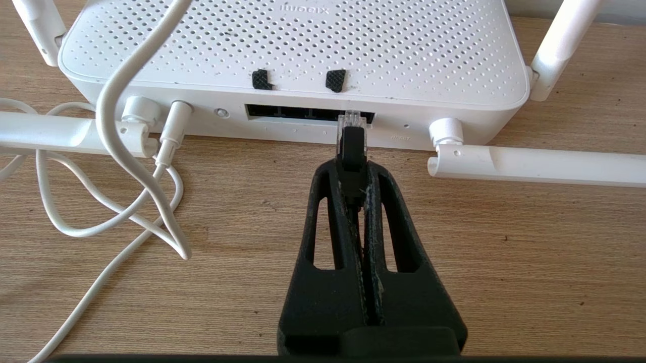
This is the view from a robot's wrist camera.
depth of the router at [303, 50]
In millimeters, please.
158 millimeters.
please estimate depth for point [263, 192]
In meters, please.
0.164 meters.
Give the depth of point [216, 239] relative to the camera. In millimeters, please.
152 millimeters.
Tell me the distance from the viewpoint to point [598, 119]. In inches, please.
7.6 inches.
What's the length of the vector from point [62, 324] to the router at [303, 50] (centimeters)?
16.2 centimeters.
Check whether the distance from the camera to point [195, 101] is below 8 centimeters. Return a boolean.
False
